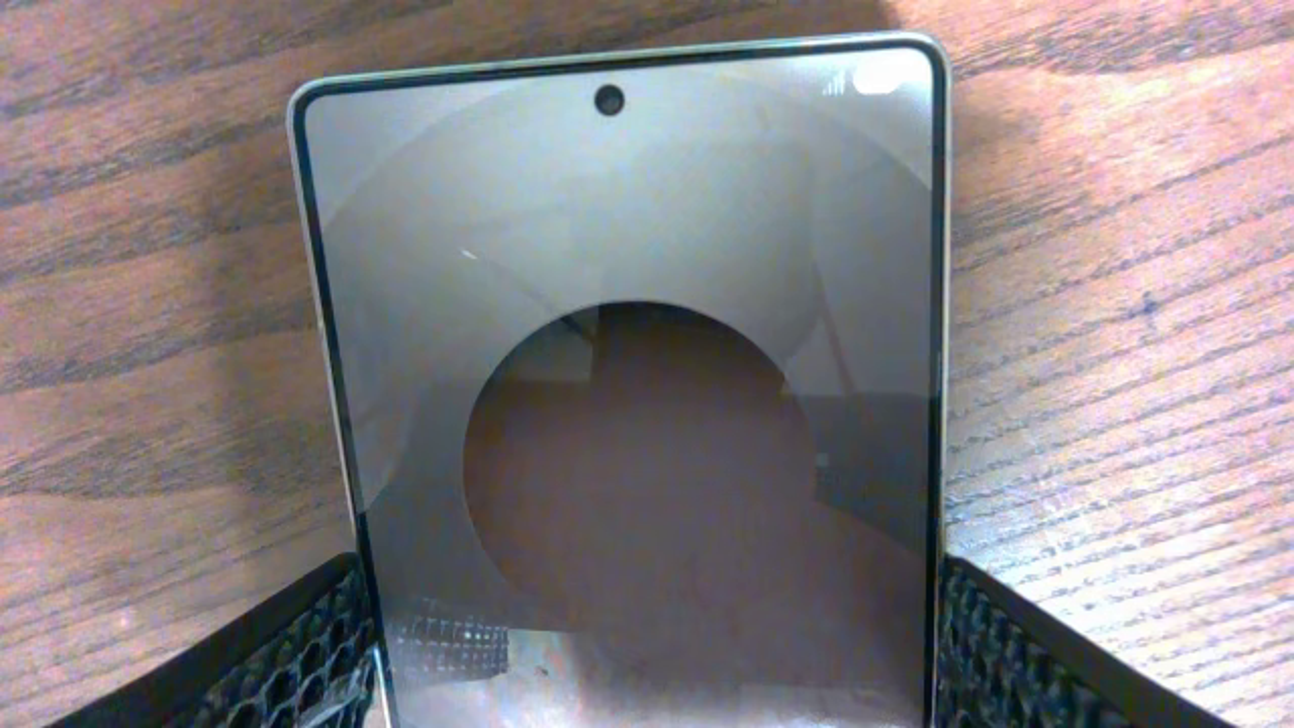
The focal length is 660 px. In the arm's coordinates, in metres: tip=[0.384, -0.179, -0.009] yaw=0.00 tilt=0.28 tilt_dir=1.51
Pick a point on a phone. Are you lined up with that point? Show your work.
Phone: pixel (629, 304)
Spot straight below the gripper: (645, 598)
Error right in the image ≈ -0.002 m
Error up in the image ≈ 0.044 m
Image right, in the arm's axes = (cos(yaw), sin(yaw)) = (cos(0.00), sin(0.00)) = (1.000, 0.000)
Image up, in the arm's axes = (-sin(yaw), cos(yaw)) = (0.000, 1.000)
Move = error right × image right + error up × image up = -0.002 × (1.000, 0.000) + 0.044 × (0.000, 1.000) = (-0.002, 0.044) m
New position = tip + move = (0.384, -0.179) + (-0.002, 0.044) = (0.382, -0.135) m
Length of the move = √((-0.002)² + 0.044²) = 0.044 m
Lined up (within 0.02 m)? 0.044 ≥ 0.02, so no
